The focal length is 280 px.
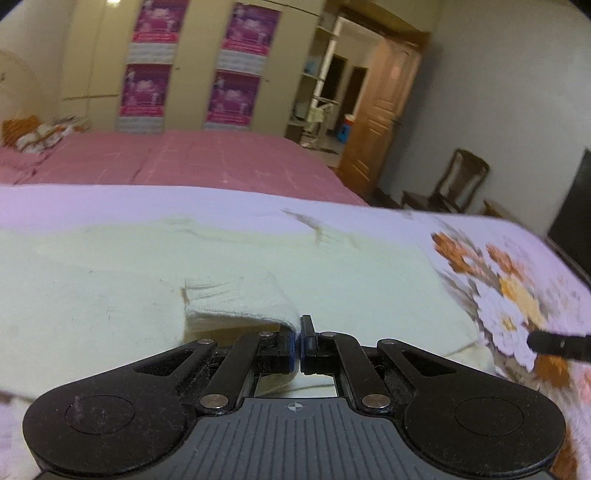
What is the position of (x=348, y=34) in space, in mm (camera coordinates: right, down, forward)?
(897, -4023, 3729)

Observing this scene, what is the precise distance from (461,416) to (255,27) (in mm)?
2487

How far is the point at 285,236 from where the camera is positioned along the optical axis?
255 mm

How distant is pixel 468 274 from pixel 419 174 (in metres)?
2.58

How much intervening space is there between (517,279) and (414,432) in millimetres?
449

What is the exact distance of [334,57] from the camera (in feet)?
15.02

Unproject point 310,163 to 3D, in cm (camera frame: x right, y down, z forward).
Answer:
(6.3, -52.0, 147.5)

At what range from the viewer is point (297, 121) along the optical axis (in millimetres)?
2528

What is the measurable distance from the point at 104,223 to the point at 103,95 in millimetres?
2275

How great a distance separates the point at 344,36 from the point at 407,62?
261.0 cm

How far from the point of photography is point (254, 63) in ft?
6.04

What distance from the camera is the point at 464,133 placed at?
1.99m

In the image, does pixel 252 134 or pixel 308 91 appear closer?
pixel 252 134

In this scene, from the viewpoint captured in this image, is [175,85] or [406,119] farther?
[406,119]

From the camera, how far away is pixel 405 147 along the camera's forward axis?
8.705ft

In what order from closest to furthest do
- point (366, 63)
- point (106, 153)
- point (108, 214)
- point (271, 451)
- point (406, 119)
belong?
point (271, 451) → point (108, 214) → point (106, 153) → point (406, 119) → point (366, 63)

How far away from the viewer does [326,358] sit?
102mm

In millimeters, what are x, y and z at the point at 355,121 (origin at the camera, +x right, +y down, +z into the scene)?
(722, -1723, 3172)

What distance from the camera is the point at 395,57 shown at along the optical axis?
236.4 centimetres

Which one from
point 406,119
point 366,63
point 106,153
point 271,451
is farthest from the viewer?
point 366,63

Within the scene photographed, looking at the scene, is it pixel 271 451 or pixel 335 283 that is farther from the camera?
pixel 335 283

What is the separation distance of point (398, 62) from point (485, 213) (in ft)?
6.16

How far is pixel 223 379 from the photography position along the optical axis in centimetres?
7.1
